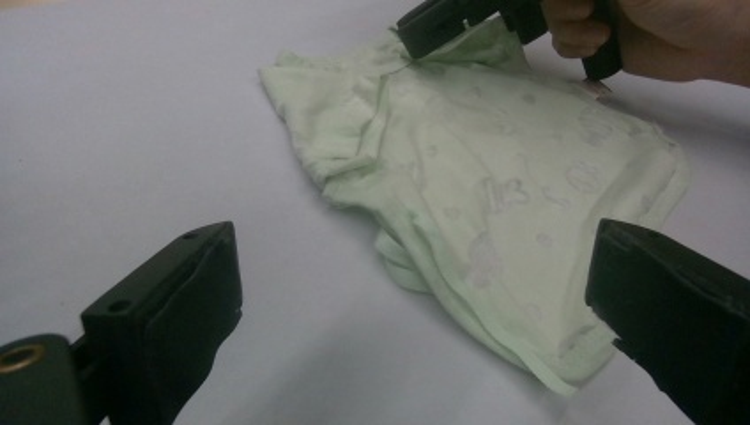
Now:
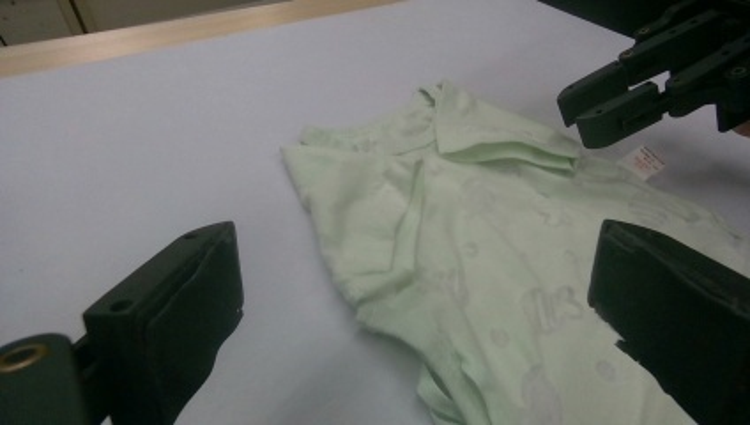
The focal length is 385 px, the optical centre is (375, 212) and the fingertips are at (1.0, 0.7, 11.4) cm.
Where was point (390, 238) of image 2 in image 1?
[356, 135]
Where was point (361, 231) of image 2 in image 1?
[330, 131]
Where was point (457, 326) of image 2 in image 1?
[412, 197]
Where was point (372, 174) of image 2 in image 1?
[342, 89]
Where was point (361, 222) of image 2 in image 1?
[331, 124]
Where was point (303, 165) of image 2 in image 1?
[278, 82]
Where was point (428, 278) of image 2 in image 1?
[390, 168]
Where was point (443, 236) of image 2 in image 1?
[405, 138]
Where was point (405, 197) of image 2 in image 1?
[372, 106]
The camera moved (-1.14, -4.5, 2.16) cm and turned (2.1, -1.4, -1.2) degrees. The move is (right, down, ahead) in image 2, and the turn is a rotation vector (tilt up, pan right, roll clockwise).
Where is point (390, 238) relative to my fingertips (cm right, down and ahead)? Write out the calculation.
Same point in image 1: (356, 135)
Lens distortion: small
Corrected for the turn = (356, 135) rotated by (-2.1, 1.4, 1.2) degrees = (367, 149)
Disparity in y = 149 - 238 = -89 px
Pixels from centre = 149 - 212 = -63 px
Depth = (focal length · move down - pixels from centre · move ahead) / disparity = (385 · (-4.5) - (-63) · 2.16) / (-89) = (-1732.5 - (-136.08)) / (-89) = -1596.42 / (-89) = 17.9 cm
Right of the camera = (x - centre x) · depth / focal length = (390 - 375) · 17.9 / 385 = 0.7 cm
Down from the camera = (y - centre y) · depth / focal length = (238 - 212) · 17.9 / 385 = 1.2 cm
From the fingertips = (right, down, depth) - fingertips = (0.7, 1.2, 17.9) - (1.0, 0.7, 11.4) = (-0.3, 0.5, 6.5) cm
Between the fingers? no
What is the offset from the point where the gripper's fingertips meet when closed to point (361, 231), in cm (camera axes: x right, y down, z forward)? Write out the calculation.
Same point in image 1: (330, 131)
Lens distortion: small
Corrected for the turn = (330, 131) rotated by (-2.1, 1.4, 1.2) degrees = (341, 145)
Disparity in y = 145 - 231 = -86 px
Pixels from centre = 145 - 212 = -67 px
Depth = (focal length · move down - pixels from centre · move ahead) / disparity = (385 · (-4.5) - (-67) · 2.16) / (-86) = (-1732.5 - (-144.72)) / (-86) = -1587.78 / (-86) = 18.5 cm
Right of the camera = (x - centre x) · depth / focal length = (361 - 375) · 18.5 / 385 = -0.7 cm
Down from the camera = (y - centre y) · depth / focal length = (231 - 212) · 18.5 / 385 = 0.9 cm
From the fingertips = (right, down, depth) - fingertips = (-0.7, 0.9, 18.5) - (1.0, 0.7, 11.4) = (-1.7, 0.2, 7.1) cm
Between the fingers? no
